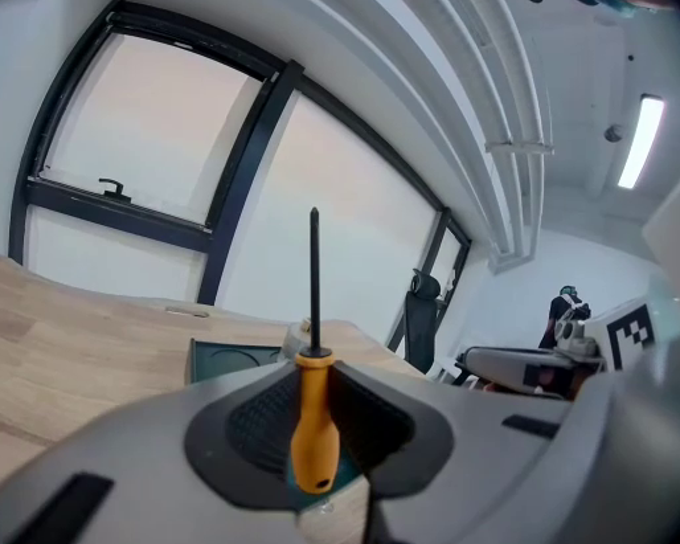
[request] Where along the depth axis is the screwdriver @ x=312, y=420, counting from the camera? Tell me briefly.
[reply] 10.0 centimeters or so.
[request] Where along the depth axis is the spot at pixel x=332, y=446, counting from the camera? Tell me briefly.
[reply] 10.3 centimeters or so.
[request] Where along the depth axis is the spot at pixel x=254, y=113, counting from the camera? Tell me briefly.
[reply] 60.9 centimeters or so.
